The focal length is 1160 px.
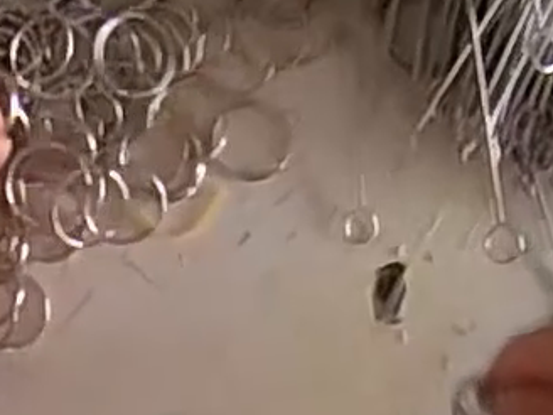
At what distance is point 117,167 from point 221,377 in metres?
0.070

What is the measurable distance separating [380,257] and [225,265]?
46 mm

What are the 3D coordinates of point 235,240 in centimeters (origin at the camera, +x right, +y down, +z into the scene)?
(-1.2, 1.0, 34.7)

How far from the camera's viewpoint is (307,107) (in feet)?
1.136

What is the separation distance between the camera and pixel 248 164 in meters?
0.347

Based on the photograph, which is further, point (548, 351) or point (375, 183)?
point (375, 183)

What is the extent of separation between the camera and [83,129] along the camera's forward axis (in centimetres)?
34.0

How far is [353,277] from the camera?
1.138 feet

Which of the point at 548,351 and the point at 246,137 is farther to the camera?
the point at 246,137

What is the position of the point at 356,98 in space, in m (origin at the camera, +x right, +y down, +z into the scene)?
(0.024, -0.032, 0.347)

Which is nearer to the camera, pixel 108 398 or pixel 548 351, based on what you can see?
pixel 548 351

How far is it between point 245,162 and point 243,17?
0.142 ft

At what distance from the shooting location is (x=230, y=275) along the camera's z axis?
34.6 cm

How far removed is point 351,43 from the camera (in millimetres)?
348

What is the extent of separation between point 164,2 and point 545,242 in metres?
0.133

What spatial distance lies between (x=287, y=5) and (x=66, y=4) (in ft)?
0.214

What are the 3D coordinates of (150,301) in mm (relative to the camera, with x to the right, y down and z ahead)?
(-38, 28, 345)

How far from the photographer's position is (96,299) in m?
0.345

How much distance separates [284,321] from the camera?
0.346m

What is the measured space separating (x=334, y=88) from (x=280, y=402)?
9.5 cm

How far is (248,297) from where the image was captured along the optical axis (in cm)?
34.6
